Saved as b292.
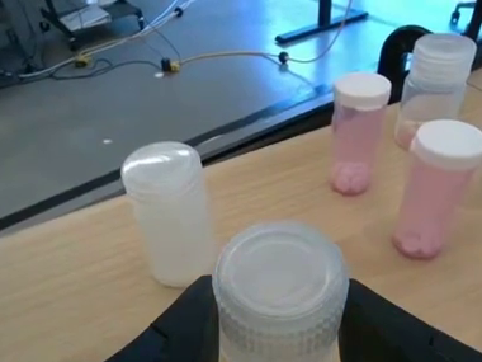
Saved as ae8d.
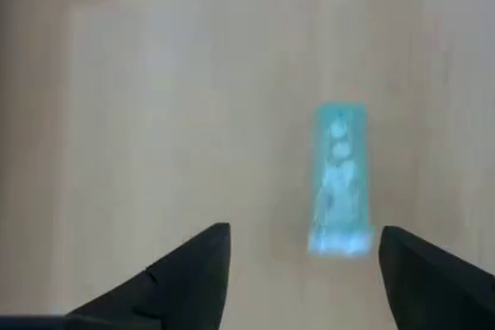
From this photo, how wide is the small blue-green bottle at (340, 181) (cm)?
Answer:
Approximately 2.5 centimetres
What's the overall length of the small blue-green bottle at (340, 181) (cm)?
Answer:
Approximately 7.0 centimetres
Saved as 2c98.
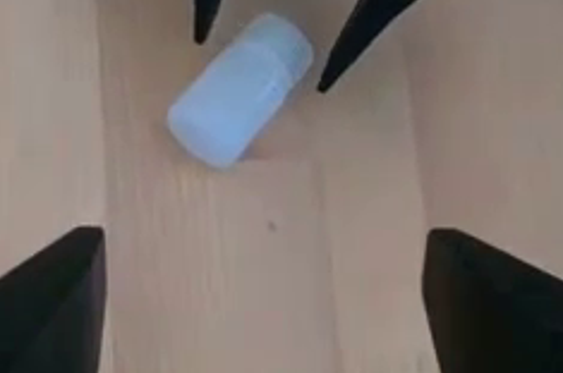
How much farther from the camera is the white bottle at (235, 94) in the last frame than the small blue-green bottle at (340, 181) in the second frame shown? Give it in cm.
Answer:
13.3 centimetres
